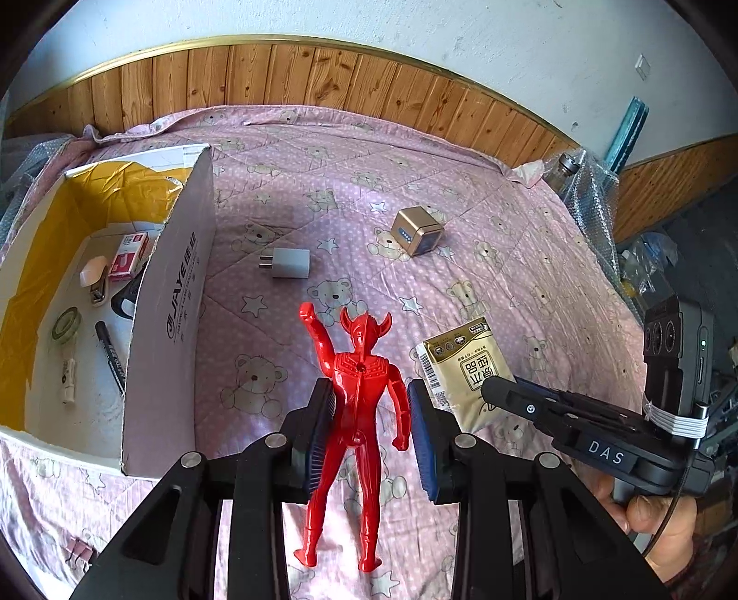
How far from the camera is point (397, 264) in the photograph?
1.220 feet

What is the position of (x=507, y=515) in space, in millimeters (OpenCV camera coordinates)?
(32, 49, 46)

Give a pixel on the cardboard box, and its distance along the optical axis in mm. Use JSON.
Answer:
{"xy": [170, 304], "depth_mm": 171}

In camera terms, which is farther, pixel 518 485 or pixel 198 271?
pixel 198 271

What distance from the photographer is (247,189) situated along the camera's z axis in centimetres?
38.6

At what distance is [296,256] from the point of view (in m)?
0.31

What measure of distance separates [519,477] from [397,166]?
0.59 m

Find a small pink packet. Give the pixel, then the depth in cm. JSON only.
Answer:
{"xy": [128, 255], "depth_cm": 25.0}

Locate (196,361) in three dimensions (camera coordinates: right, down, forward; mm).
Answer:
(-162, 56, 229)

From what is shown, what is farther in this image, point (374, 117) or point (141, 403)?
point (374, 117)

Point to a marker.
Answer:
[110, 356]

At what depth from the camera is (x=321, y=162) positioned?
0.49 m

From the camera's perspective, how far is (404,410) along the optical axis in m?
0.12

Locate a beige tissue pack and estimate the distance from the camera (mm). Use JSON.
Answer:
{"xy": [465, 369], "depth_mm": 179}

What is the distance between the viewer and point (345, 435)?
0.11 m

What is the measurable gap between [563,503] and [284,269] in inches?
12.01

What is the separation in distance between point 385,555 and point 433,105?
0.82 m

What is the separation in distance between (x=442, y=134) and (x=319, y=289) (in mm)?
596

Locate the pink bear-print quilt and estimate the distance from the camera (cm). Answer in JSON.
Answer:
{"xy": [286, 174], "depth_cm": 41.8}

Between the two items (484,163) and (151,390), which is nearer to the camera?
(151,390)

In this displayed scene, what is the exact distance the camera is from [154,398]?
124mm

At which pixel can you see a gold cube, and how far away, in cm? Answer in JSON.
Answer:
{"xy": [417, 230], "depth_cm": 35.9}

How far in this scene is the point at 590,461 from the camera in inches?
3.49
